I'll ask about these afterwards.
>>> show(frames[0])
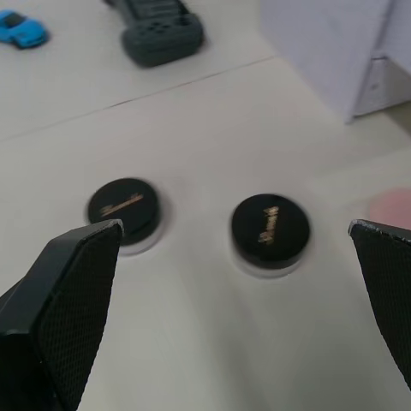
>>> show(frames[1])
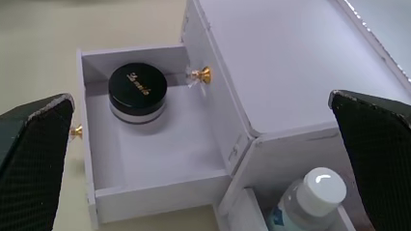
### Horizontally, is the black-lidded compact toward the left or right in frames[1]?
Left

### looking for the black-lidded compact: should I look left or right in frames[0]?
Right

